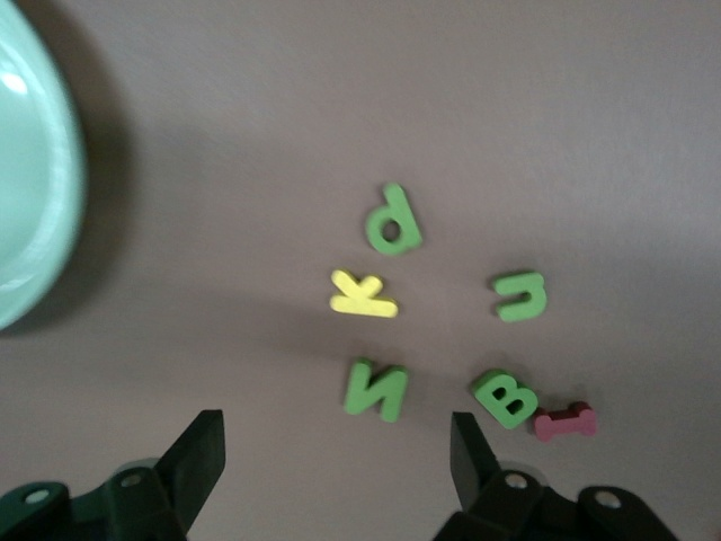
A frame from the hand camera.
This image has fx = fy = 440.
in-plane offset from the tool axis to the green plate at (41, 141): left 0.15m, up 0.12m
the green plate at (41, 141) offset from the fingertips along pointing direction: 0.06m
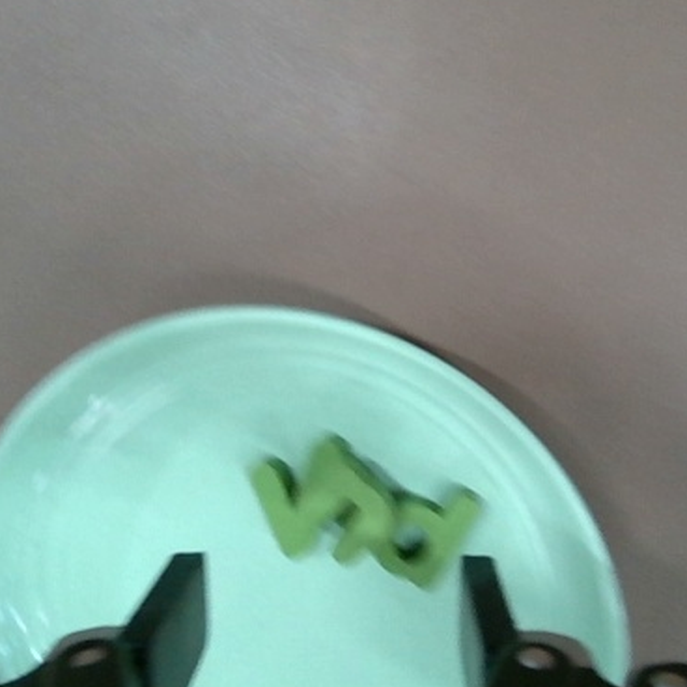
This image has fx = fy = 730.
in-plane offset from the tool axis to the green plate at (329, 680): left 0.00m, down 0.05m
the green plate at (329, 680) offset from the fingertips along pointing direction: 0.06m
